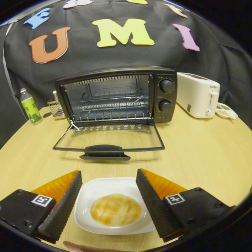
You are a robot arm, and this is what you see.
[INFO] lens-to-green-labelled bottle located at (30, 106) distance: 358 mm
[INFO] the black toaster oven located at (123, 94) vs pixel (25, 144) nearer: pixel (25, 144)
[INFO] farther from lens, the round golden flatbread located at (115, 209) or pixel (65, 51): pixel (65, 51)
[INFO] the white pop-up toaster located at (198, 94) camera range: 317 mm
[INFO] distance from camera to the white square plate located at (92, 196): 169 mm
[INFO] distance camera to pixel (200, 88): 297 mm
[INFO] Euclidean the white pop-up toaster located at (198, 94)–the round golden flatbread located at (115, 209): 412 mm
